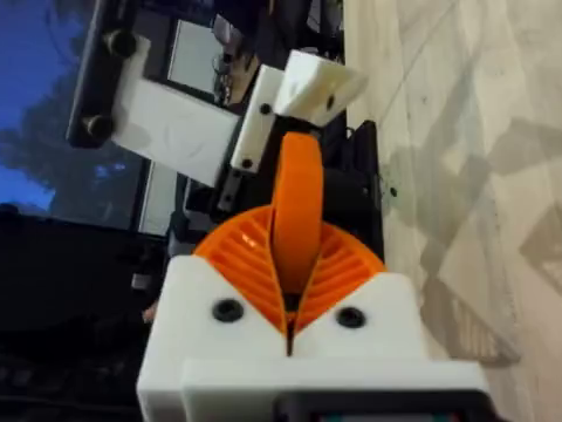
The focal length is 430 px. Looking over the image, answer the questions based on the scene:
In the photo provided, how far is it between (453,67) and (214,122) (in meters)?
0.239

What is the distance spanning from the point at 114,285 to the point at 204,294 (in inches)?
65.23

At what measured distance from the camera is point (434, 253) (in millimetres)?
382

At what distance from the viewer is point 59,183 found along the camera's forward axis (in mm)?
2088

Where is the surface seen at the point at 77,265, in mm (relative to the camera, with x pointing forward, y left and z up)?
(1657, 789, -212)

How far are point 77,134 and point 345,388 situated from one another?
0.292m

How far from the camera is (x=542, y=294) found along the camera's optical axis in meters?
0.277

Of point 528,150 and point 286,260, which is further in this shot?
point 528,150

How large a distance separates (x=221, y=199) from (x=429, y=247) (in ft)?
0.644

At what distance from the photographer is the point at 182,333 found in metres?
0.128

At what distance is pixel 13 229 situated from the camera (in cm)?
163.9

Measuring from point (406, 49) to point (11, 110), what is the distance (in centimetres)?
221.9

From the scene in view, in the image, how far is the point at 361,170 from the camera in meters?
0.511

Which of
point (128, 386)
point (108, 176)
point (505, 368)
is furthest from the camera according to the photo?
point (108, 176)

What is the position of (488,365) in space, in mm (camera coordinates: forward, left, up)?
(307, -147, -109)

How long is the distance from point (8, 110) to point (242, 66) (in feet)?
3.891

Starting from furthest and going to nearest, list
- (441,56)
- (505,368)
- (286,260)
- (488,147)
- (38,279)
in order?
(38,279), (441,56), (488,147), (505,368), (286,260)

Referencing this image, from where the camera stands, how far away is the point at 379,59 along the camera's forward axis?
547 mm

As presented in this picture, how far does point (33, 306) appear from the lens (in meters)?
1.534

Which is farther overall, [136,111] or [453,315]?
[453,315]

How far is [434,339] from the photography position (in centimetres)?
36.3

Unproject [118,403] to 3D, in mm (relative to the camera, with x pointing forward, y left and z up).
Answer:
(1130, 428, -509)
